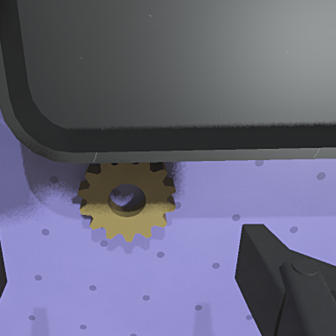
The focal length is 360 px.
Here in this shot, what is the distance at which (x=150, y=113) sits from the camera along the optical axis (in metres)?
0.13

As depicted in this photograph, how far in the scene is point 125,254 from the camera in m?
0.15

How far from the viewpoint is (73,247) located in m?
0.15

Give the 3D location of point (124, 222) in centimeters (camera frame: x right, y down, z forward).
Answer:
(-1.7, 2.1, 13.9)

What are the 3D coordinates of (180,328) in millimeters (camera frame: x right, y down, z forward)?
(5, 78, 175)

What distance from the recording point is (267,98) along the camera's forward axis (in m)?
0.13

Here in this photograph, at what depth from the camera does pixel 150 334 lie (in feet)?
0.57

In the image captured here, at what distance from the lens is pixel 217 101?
129 millimetres

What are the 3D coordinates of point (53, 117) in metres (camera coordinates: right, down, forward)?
(-0.041, -0.018, 0.125)

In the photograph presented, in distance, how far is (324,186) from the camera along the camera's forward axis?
0.15 meters

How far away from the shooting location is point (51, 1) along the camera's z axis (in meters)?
0.11

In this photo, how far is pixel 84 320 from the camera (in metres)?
0.17
